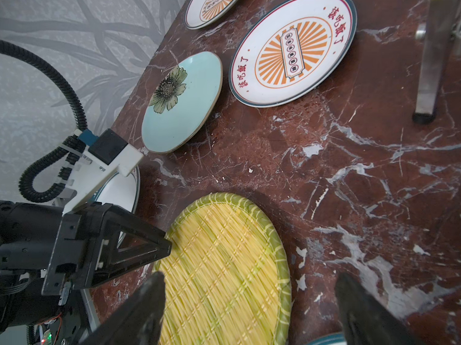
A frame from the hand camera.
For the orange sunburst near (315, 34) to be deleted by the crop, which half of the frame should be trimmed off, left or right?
right

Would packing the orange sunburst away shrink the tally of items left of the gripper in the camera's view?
no

